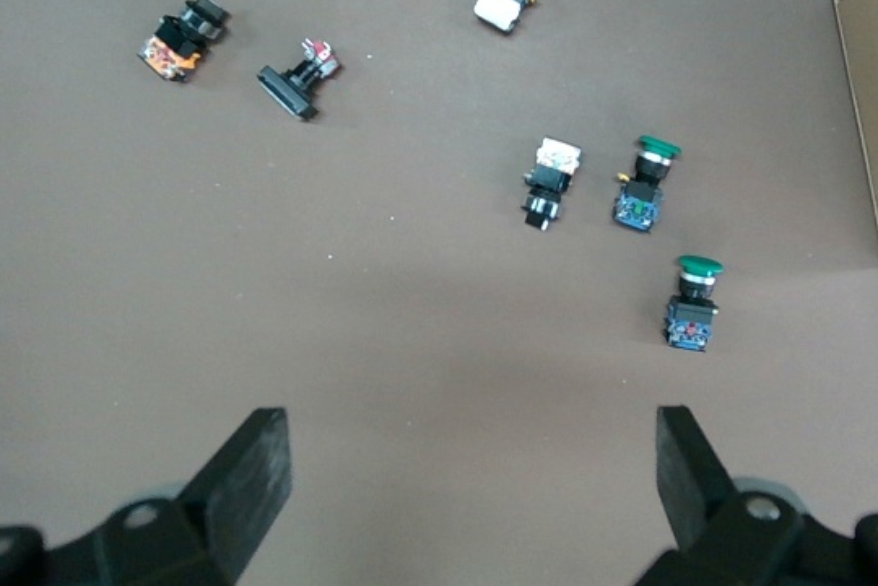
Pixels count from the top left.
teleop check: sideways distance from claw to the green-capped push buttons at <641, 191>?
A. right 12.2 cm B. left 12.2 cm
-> A
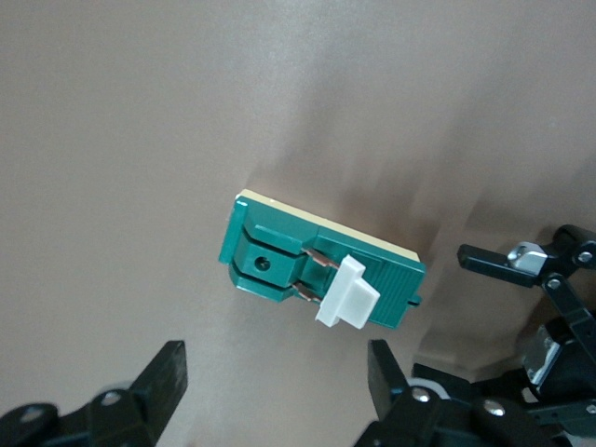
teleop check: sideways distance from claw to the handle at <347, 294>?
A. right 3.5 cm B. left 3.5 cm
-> A
